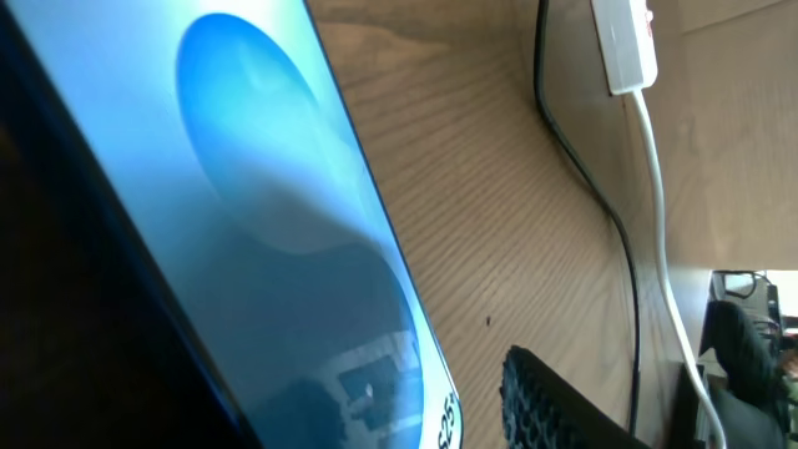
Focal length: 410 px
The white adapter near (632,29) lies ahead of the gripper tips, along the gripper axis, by 24cm.
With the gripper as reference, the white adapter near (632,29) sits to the right.
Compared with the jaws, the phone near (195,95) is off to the left.
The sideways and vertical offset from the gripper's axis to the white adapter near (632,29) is 16cm right and 7cm up.
